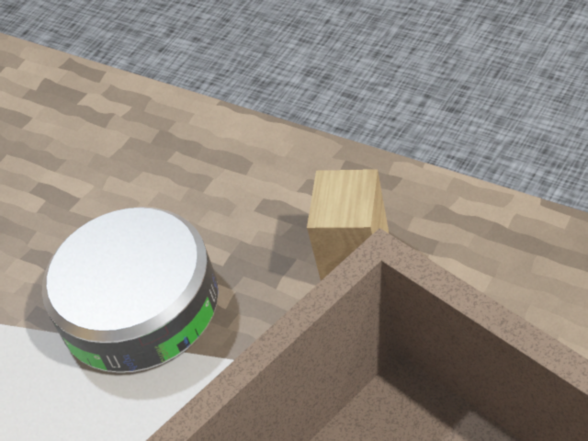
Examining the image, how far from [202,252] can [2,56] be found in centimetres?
26.6

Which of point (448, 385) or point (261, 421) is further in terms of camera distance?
point (448, 385)

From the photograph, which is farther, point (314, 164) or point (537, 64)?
point (537, 64)

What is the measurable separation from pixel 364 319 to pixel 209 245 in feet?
0.450

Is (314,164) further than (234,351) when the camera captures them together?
Yes

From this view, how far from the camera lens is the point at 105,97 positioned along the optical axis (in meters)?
0.726

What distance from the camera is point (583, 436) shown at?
18.64 inches

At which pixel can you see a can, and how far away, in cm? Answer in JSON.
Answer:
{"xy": [130, 289], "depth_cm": 57.5}

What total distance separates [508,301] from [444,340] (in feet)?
0.240

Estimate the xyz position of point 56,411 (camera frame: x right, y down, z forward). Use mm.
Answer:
(-117, 94, 579)

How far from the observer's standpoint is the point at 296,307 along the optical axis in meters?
0.500

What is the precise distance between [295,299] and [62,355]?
0.401ft

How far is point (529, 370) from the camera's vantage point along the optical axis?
18.56 inches

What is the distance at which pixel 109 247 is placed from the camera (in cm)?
59.6

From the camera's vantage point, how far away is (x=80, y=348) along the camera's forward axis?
0.576 metres

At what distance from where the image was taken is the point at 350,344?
1.719 feet

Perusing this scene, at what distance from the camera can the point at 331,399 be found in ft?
1.756

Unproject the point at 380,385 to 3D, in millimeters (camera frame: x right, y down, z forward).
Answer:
(41, 77, 552)
